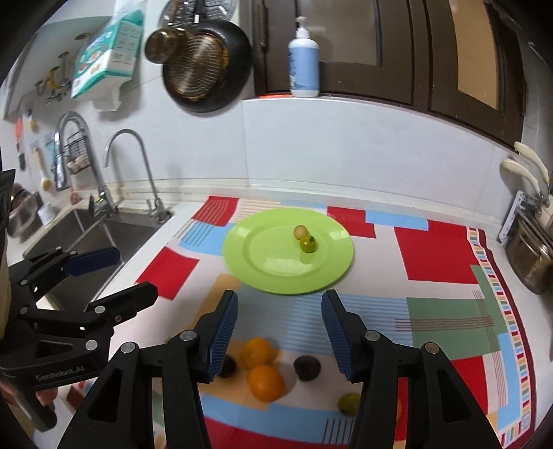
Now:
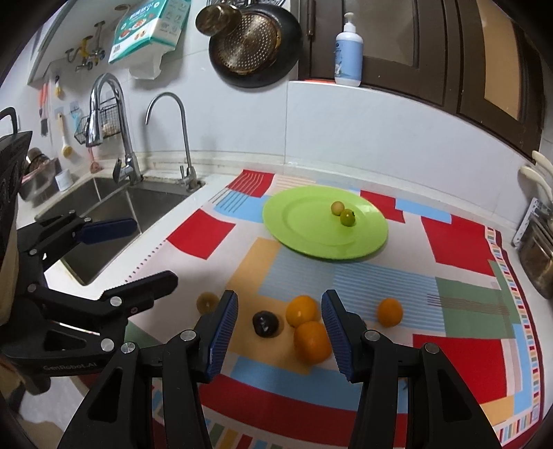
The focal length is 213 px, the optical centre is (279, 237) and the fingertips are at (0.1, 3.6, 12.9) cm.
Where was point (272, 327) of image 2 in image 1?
[229, 369]
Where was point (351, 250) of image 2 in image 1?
[312, 281]
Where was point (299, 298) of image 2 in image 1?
[254, 341]
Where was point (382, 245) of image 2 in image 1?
[346, 270]
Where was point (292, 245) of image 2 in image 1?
[251, 281]
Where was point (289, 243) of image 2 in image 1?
[248, 279]
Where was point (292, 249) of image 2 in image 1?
[251, 286]
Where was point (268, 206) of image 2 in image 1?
[229, 239]
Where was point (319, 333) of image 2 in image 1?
[268, 377]
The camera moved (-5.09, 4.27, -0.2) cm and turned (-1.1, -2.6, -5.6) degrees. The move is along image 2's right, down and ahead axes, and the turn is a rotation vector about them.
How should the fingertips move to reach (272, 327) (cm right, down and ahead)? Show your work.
In image 1: (229, 369)
Lens distortion: too large to triangulate
Depth ≈ 19.7 cm
Right of the camera ≈ -0.7 cm
Down from the camera ≈ 8.9 cm
Offset = (right, down, depth) − fingertips = (-0.7, 8.9, 19.7) − (0.1, 3.6, 12.9) = (-0.8, 5.3, 6.8) cm
Between the fingers? no
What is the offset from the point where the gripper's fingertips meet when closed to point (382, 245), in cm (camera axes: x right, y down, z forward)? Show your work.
In image 1: (346, 270)
Lens distortion: too large to triangulate
Depth ≈ 29.6 cm
Right of the camera ≈ 15.5 cm
Down from the camera ≈ 1.2 cm
Offset = (right, down, depth) − fingertips = (15.5, 1.2, 29.6) − (0.1, 3.6, 12.9) = (15.4, -2.4, 16.7) cm
Between the fingers? no
